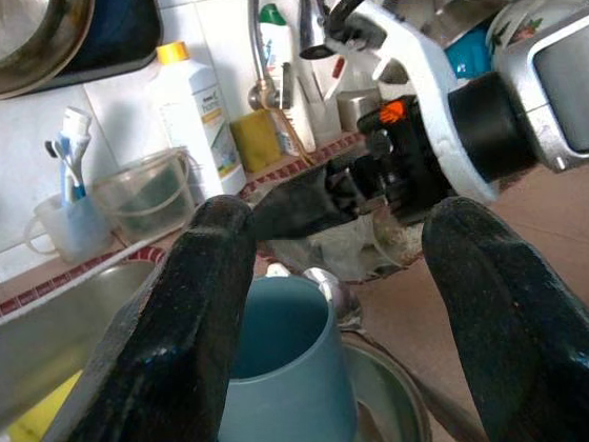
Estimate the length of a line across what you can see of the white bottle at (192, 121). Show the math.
Physical size ≈ 8.7 cm
Endpoints: (165, 129), (226, 112)
Size in the image = √((226 − 165)² + (129 − 112)²) = 63 px
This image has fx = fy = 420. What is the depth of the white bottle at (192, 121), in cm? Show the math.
Distance from the camera = focal length × physical size ÷ size in the image = 420 × 8.7 ÷ 63 = 58.0 cm
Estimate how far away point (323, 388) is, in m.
0.213
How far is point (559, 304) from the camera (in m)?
0.062
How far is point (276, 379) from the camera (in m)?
0.197
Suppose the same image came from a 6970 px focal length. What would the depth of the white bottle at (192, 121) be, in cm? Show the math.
Distance from the camera = focal length × physical size ÷ size in the image = 6970 × 8.7 ÷ 63 = 962.5 cm
